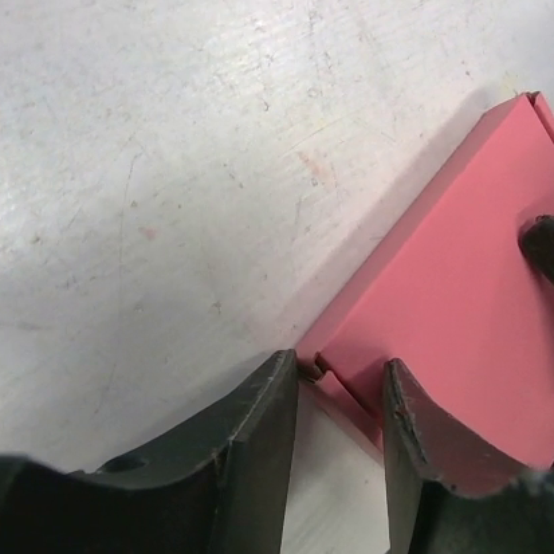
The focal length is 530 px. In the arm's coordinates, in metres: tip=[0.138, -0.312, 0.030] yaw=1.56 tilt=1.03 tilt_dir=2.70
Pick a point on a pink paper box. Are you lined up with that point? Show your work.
Pink paper box: at (446, 299)
Spot straight below the gripper: (337, 367)
Gap right in the image ≈ 0.039 m
Gap up in the image ≈ 0.019 m
Image right, in the arm's axes = (cos(yaw), sin(yaw)) = (cos(1.56), sin(1.56)) = (0.011, 1.000)
Image up, in the arm's axes = (-sin(yaw), cos(yaw)) = (-1.000, 0.011)
Move = gap right * image right + gap up * image up = 0.039 * (0.011, 1.000) + 0.019 * (-1.000, 0.011) = (-0.019, 0.039) m
New position = tip + move = (0.138, -0.312) + (-0.019, 0.039) = (0.119, -0.273) m
Distance to move = sqrt((-0.019)^2 + 0.039^2) = 0.043 m
Lined up (within 0.02 m)? 0.043 >= 0.02, so no
